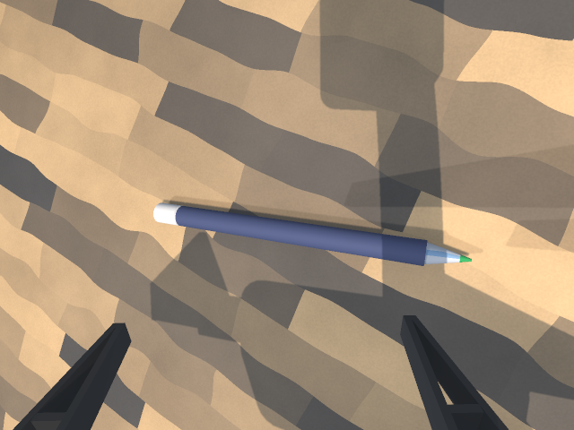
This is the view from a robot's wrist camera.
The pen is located 49 millimeters from the end effector's fingertips.
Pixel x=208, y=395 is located 97 millimeters from the end effector's fingertips.
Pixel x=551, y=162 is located 106 millimeters from the end effector's fingertips.
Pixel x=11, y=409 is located 233 millimeters from the end effector's fingertips.
